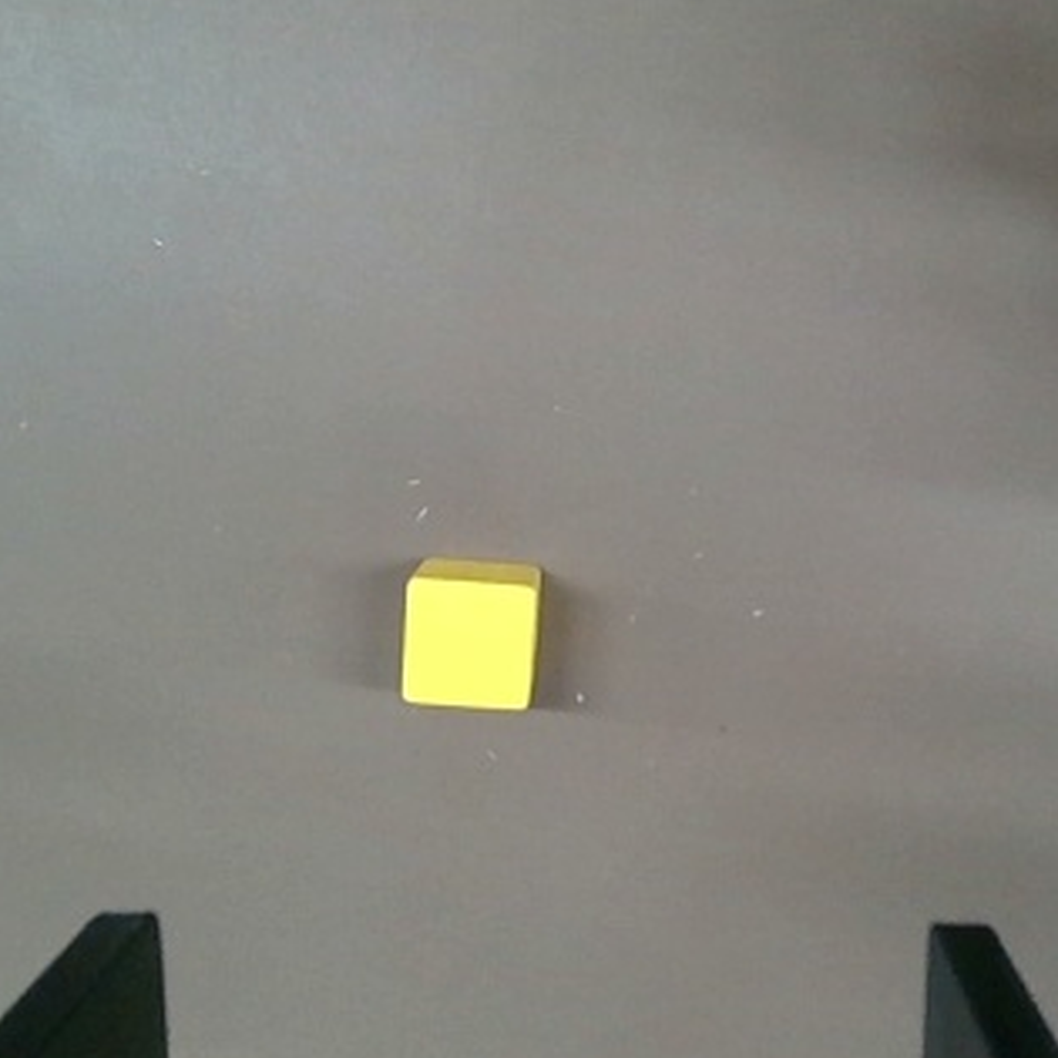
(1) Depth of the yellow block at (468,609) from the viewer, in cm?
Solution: 49.0cm
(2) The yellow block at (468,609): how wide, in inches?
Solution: 1.9in
